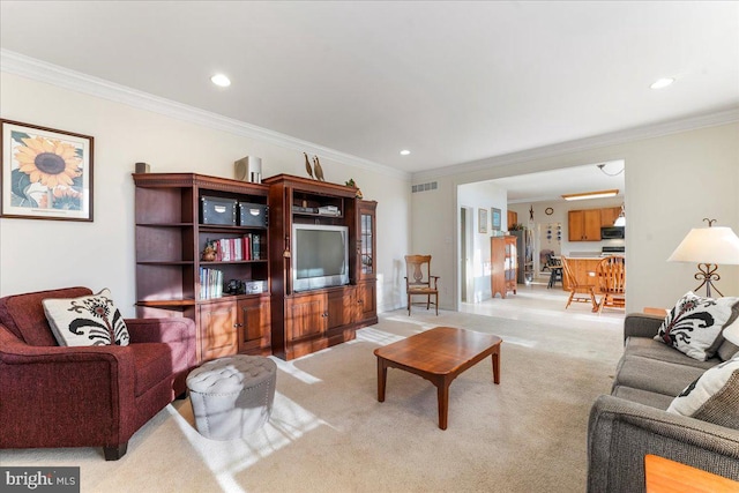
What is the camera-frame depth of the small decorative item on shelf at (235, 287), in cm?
329.3
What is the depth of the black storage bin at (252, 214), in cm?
333.6
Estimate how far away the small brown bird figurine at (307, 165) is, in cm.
399.6
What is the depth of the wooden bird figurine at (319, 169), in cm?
401.6
